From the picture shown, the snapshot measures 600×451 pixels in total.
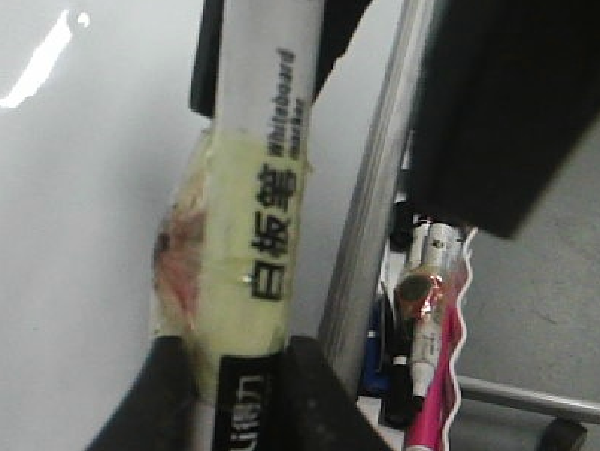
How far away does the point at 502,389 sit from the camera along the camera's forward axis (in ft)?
3.798

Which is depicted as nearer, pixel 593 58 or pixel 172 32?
pixel 593 58

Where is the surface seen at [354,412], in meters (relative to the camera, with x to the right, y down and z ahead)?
(0.006, 0.023, 0.092)

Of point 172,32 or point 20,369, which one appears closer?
point 20,369

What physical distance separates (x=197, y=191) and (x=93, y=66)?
12.1cm

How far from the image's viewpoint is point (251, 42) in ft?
0.315

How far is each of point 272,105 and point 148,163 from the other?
12.6 cm

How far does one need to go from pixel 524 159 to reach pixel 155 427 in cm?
7.0

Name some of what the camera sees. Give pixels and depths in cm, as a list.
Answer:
- taped pen (264, 197): 9.9 cm

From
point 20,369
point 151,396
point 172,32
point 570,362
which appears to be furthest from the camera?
point 570,362

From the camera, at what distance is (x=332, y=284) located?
0.275 m

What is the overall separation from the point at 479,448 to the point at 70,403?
3.505ft

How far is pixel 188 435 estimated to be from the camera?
95mm

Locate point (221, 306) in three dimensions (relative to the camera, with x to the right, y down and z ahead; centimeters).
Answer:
(-1.1, 1.1, 10.0)

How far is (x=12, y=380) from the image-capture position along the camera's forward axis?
171 mm

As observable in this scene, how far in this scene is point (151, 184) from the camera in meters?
0.215

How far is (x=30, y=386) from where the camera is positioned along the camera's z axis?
0.570 ft

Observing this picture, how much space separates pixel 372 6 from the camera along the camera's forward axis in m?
0.331
